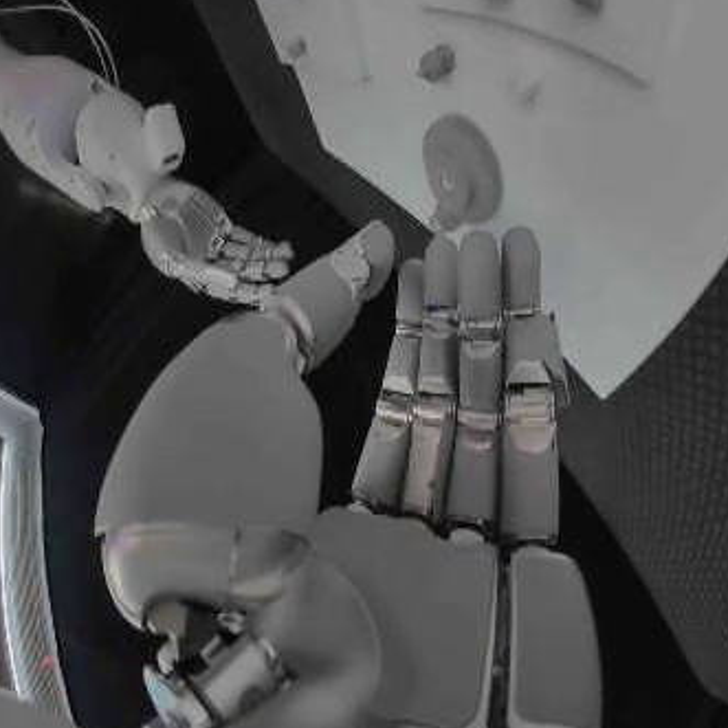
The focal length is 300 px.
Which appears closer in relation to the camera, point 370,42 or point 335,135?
point 370,42

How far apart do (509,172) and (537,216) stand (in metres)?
0.03

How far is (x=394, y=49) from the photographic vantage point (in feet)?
0.48

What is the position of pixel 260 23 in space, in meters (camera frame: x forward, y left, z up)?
(0.248, 0.119, 0.328)

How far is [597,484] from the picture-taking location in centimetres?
26.2

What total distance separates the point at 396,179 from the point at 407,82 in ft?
0.34

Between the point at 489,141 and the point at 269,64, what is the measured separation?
0.36 meters

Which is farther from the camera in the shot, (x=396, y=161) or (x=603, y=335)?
(x=396, y=161)

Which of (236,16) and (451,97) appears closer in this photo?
(451,97)

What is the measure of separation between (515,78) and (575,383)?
0.20 meters

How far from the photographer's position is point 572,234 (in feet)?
0.44

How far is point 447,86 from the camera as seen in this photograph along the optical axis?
0.456 ft

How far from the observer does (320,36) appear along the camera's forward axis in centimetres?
17.3

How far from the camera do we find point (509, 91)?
113 millimetres

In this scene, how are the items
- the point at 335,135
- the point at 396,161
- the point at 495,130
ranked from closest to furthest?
the point at 495,130
the point at 396,161
the point at 335,135

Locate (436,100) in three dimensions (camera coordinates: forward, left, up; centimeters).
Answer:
(15.3, -4.8, 13.0)

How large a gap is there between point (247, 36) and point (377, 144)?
0.28 metres

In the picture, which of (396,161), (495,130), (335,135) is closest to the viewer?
(495,130)

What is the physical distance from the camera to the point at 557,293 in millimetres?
173

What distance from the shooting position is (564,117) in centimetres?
9.6

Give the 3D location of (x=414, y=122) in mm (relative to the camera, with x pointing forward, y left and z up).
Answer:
(185, -39, 139)

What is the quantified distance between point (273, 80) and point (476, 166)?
1.197ft

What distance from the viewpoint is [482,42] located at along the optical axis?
4.00 inches
